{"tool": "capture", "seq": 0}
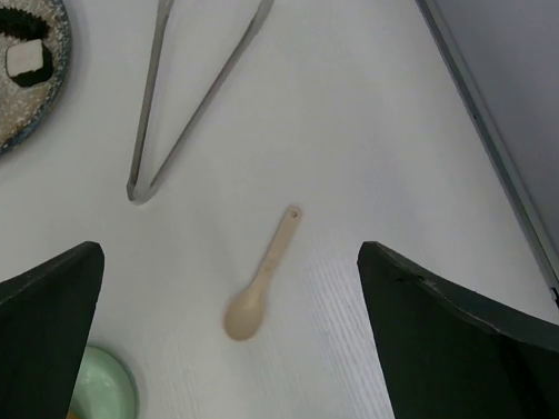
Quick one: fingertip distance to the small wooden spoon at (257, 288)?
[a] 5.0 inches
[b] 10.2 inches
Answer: b
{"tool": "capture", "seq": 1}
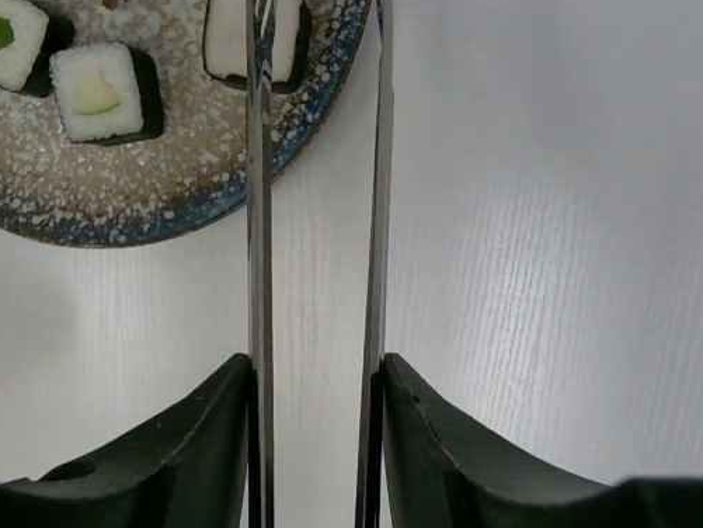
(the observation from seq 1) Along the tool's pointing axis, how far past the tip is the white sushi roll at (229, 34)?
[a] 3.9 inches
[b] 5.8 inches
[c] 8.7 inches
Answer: b
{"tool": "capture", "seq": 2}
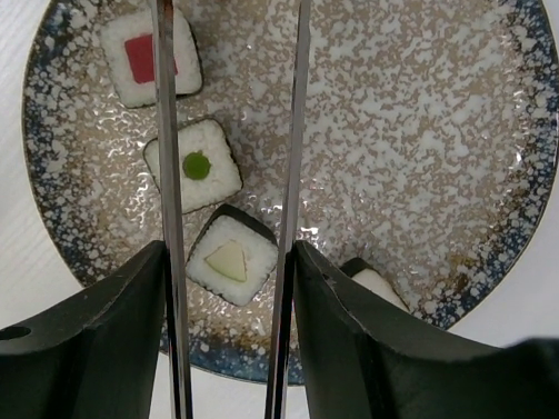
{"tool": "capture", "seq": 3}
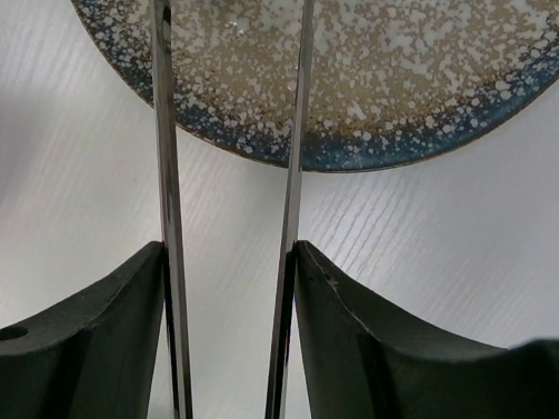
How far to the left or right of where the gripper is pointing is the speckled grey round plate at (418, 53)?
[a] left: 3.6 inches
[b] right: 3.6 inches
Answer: b
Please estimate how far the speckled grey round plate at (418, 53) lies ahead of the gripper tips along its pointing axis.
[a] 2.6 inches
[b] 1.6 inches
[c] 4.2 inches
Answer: c
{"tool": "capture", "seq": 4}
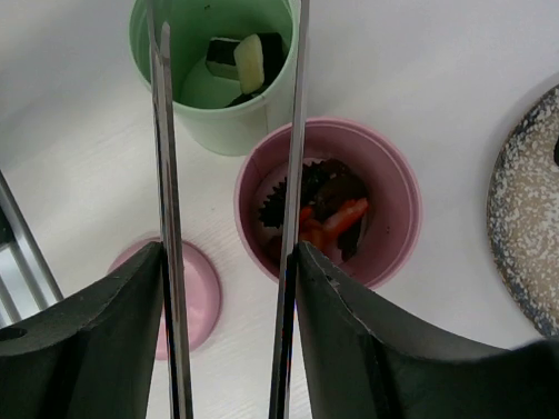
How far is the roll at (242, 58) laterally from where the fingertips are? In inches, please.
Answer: right: 0.3 inches
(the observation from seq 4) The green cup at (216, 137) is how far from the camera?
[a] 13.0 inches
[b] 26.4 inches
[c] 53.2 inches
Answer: a
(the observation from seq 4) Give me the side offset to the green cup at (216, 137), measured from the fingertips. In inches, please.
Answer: left: 0.5 inches
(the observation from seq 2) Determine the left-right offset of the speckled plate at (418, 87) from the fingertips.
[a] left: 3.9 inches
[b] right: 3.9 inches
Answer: b
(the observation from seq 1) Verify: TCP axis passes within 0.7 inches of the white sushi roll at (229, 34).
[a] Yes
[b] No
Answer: b
